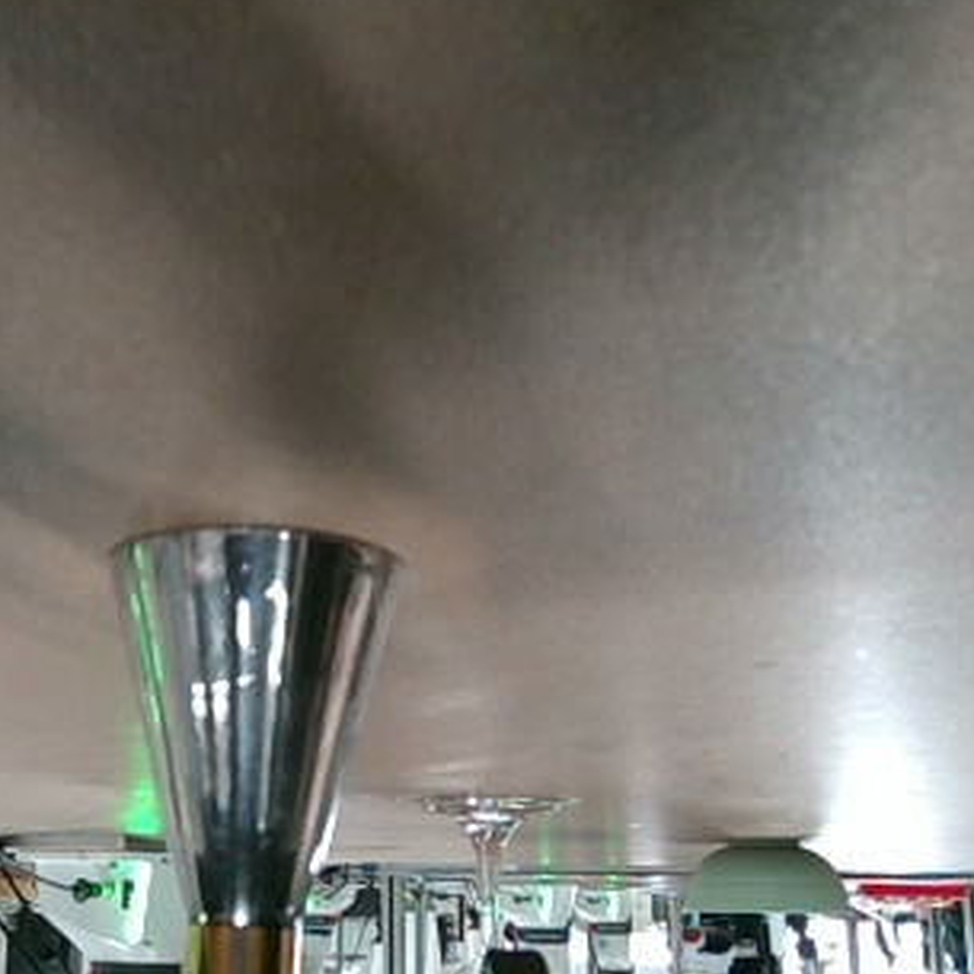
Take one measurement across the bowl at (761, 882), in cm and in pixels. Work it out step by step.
Actual span: about 11.8 cm
Edges: (691, 878), (841, 878)
Apparent span = 841 - 691 = 150 px
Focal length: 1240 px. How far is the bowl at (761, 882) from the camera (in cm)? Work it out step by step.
Depth = focal length * actual span / apparent span = 1240 * 11.8 / 150 = 97.5 cm
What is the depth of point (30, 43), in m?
0.065
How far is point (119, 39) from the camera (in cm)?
6.5
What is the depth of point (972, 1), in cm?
6.1
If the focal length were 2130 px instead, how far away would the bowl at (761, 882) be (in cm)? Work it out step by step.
Depth = focal length * actual span / apparent span = 2130 * 11.8 / 150 = 167.6 cm
